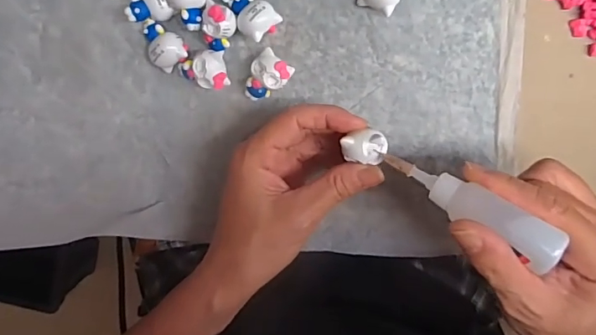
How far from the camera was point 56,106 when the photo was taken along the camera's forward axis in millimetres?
322

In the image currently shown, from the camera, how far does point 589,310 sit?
23.6 centimetres

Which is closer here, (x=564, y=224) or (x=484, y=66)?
(x=564, y=224)

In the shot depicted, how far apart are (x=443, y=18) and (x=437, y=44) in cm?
1.7

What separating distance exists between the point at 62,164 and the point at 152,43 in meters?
0.110

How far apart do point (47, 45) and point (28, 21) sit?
0.065 ft

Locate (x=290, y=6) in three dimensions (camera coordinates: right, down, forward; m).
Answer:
(-0.005, -0.110, 0.310)

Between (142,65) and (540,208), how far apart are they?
253mm

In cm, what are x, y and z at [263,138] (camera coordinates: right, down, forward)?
(-2.0, -1.8, 27.4)

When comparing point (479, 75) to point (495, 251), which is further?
point (479, 75)

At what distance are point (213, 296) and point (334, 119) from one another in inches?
4.97

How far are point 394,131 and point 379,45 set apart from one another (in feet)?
0.195

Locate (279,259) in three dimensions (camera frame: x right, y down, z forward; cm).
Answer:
(-1.1, 5.2, 27.7)

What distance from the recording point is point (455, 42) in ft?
1.022

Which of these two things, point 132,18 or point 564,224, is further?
point 132,18

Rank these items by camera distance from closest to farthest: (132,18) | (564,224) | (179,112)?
1. (564,224)
2. (132,18)
3. (179,112)

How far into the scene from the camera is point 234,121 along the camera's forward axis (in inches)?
12.94

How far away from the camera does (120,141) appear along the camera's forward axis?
0.323m

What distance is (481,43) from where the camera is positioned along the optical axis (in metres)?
0.312

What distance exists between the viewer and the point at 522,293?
0.237m

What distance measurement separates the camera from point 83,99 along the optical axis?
32.0cm

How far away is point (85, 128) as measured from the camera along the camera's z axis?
323 millimetres

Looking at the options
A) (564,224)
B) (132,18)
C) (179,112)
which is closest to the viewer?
(564,224)
